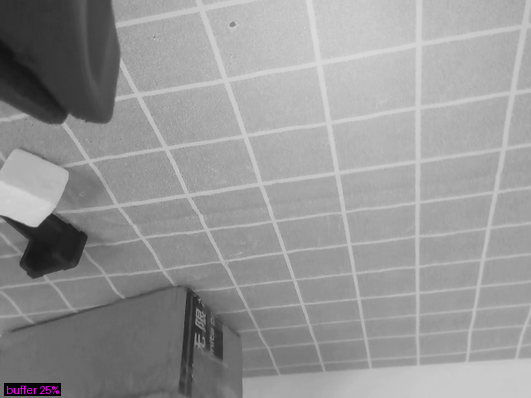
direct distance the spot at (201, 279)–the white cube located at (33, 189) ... 15.9 cm
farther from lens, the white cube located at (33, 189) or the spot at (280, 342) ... the spot at (280, 342)
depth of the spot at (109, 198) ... 33.0 cm
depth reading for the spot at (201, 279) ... 40.3 cm
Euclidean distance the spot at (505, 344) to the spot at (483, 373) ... 4.3 cm
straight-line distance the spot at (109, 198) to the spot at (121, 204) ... 0.9 cm
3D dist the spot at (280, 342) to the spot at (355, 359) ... 8.6 cm
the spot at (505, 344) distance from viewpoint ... 48.7 cm
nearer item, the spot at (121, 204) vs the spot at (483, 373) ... the spot at (121, 204)
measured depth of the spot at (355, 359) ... 51.3 cm
